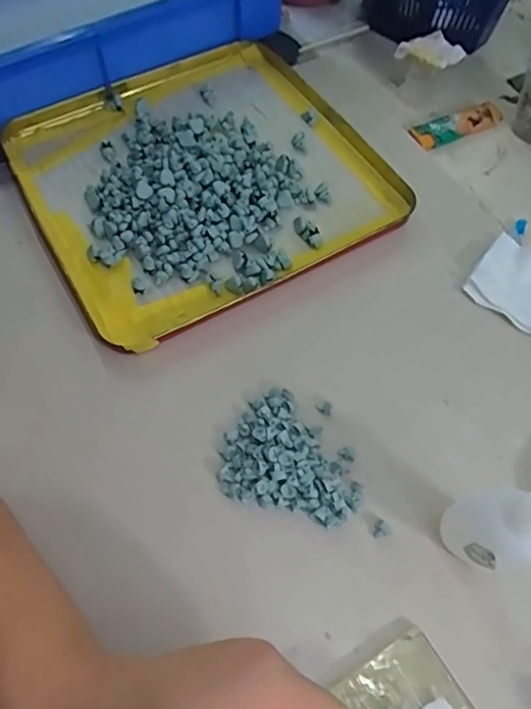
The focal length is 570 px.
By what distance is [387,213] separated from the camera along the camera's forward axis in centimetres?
39.8

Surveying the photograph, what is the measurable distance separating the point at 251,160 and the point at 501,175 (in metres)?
0.197

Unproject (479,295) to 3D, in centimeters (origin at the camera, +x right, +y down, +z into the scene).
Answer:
(14.0, -3.8, 37.2)

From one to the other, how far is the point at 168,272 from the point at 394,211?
0.164 meters

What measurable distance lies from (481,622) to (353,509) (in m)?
0.080

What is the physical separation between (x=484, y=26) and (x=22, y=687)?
58.6cm

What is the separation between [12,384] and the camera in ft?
1.146

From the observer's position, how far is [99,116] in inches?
18.53

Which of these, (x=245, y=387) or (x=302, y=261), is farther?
(x=302, y=261)

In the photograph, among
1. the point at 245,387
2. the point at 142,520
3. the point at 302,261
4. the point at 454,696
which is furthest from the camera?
the point at 302,261

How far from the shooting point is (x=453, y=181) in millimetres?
435

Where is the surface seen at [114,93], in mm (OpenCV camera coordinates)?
(-126, -217, 470)

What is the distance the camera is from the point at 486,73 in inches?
19.97

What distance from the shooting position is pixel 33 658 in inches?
8.14

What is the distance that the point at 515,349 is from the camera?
0.355 metres

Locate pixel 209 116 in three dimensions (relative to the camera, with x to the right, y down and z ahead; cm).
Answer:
(-4.5, -19.1, 45.4)

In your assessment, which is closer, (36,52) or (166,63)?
(36,52)

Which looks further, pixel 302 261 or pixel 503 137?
pixel 503 137

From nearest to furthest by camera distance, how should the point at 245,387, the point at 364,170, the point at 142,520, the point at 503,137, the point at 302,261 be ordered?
the point at 142,520 < the point at 245,387 < the point at 302,261 < the point at 364,170 < the point at 503,137

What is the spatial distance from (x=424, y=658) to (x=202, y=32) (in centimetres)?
48.6

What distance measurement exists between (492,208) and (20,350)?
1.146ft

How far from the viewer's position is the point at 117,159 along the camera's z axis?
437 mm

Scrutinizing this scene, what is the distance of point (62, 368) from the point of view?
352 mm
